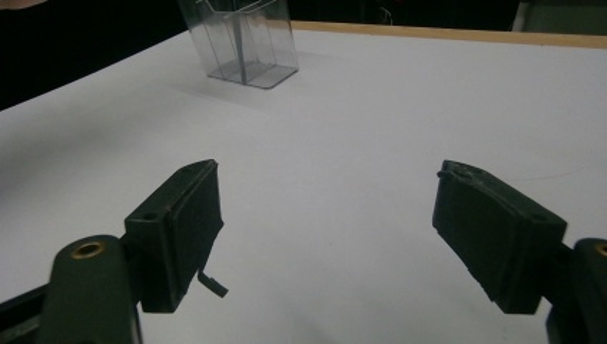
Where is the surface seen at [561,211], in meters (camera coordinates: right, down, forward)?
(0.147, 0.022, 0.175)

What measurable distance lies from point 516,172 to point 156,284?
21.9cm

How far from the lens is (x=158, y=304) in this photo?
72 millimetres

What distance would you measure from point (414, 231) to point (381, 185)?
0.141ft

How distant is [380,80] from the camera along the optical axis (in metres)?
0.332

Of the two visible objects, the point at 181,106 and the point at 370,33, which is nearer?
the point at 181,106

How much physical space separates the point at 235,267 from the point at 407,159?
0.142m

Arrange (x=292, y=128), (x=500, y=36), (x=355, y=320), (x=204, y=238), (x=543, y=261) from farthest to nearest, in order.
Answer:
(x=500, y=36)
(x=292, y=128)
(x=355, y=320)
(x=204, y=238)
(x=543, y=261)

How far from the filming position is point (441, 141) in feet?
0.788

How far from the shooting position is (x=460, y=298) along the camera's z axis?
149mm

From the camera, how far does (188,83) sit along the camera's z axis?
0.417 meters

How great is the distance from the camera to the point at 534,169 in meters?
0.201

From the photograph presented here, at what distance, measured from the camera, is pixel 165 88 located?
41.7 cm

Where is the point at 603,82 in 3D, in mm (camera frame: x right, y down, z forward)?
(252, -75, 260)

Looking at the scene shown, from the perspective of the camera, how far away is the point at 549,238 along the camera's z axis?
66mm

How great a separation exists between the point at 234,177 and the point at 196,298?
0.336 ft

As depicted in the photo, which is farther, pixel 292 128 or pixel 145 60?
pixel 145 60

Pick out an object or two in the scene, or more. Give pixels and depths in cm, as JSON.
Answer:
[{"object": "organizer", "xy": [244, 43], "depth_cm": 33.6}]
